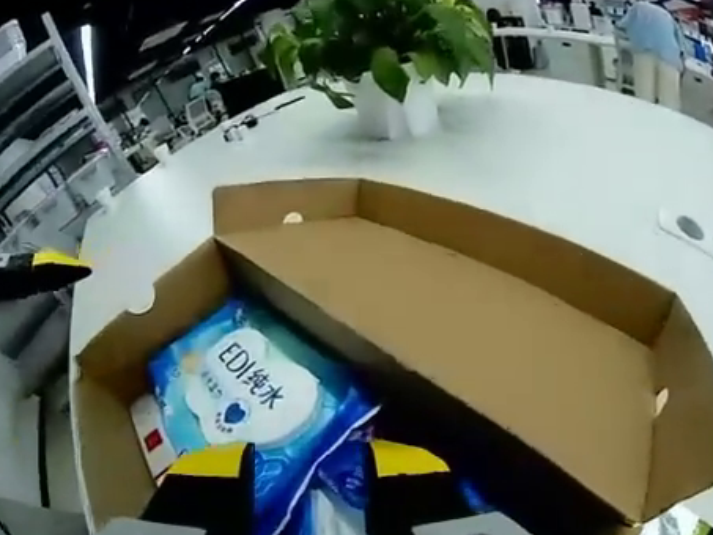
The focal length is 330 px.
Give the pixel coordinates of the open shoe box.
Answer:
(542, 383)

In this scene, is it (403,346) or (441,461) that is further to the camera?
(403,346)

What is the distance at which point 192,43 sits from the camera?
451.1 cm

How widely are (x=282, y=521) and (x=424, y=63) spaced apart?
0.486 meters

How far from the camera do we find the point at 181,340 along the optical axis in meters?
0.234

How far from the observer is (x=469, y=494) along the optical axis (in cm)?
10.5

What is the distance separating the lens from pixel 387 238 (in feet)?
0.891

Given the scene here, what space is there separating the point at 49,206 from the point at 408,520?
2339mm

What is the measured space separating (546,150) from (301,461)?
46.4 cm

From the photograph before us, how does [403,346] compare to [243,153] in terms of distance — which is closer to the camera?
[403,346]

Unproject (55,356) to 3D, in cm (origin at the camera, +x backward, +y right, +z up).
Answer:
(-110.0, -148.0, -41.4)

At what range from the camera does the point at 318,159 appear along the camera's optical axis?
553 mm

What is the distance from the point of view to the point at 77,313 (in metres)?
0.427

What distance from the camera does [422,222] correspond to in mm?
279

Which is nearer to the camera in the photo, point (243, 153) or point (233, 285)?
point (233, 285)

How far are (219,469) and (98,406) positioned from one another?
0.562 feet

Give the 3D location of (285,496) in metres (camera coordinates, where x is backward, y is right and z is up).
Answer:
(-0.121, -0.029, -0.103)

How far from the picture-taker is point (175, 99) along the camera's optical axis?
483.0 cm
